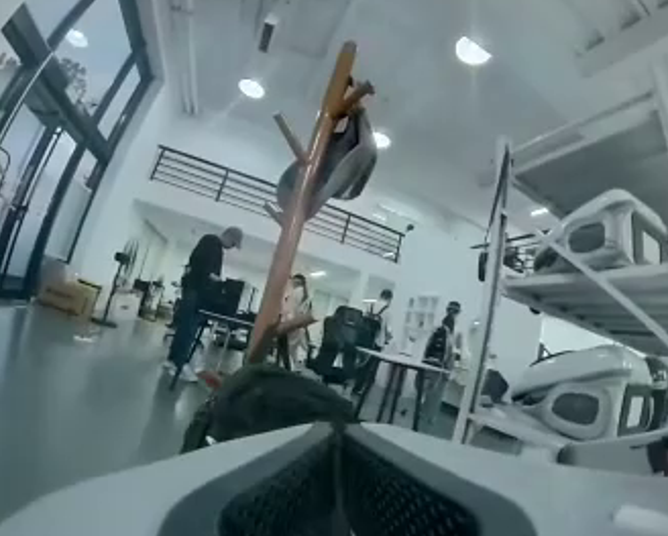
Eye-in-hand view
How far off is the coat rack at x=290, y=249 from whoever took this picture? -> about 1.6ft
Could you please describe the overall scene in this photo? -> This is a bright, high-ceilinged indoor workspace with white walls, a railing along an upper level and tall windows on the left. Several people are standing around tables in the background, while a wooden stand with pegs rises near the middle. On the right, metal shelving holds bulky, light-coloured objects.
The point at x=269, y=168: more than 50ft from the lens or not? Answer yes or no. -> no
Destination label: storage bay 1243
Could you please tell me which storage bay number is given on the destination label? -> The label gives storage bay 1243.
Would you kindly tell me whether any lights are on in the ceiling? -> Yes, they are.
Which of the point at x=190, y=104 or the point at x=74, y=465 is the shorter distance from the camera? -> the point at x=74, y=465
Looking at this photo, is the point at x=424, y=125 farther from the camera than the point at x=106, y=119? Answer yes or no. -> yes
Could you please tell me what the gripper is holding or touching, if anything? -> The gripper doesn't appear to be holding anything.
